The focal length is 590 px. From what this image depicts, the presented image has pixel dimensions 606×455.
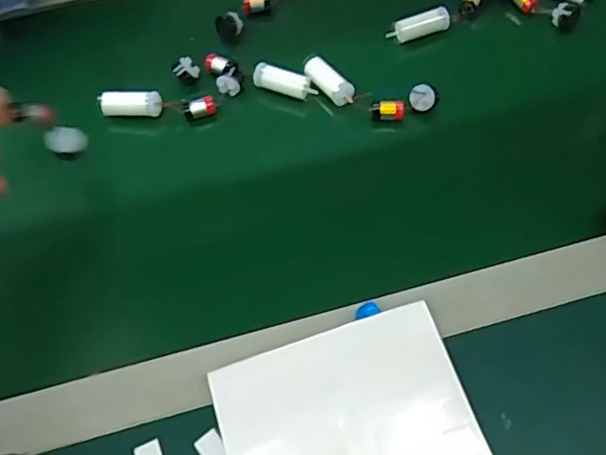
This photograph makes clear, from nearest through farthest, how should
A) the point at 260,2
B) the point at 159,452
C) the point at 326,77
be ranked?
the point at 159,452 → the point at 326,77 → the point at 260,2

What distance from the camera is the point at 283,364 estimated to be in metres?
0.38

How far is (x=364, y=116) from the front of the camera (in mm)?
514

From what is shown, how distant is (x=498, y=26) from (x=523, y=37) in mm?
27

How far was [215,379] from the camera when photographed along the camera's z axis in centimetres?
37.0

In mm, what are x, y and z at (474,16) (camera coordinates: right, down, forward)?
(176, -216, 600)

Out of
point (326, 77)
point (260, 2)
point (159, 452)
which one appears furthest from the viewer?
point (260, 2)

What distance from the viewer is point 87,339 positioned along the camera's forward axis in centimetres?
59.0

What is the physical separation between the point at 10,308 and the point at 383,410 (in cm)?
36.8

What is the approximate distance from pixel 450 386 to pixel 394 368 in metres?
0.04

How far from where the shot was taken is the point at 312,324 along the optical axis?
405 mm

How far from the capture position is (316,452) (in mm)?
359

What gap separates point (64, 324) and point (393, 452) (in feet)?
1.20

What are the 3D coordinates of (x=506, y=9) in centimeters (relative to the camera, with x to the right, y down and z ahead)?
(20.4, -21.9, 58.8)

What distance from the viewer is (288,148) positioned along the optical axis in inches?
24.57

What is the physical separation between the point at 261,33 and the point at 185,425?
395 millimetres

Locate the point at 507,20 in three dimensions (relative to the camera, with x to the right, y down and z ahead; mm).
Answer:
(207, -209, 591)

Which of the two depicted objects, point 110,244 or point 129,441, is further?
point 110,244

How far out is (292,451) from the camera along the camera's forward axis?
0.36 meters

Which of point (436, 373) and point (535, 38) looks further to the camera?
point (535, 38)

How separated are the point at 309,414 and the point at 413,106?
0.28 meters

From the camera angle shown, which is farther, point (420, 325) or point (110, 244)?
point (110, 244)

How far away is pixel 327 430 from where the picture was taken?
0.36m
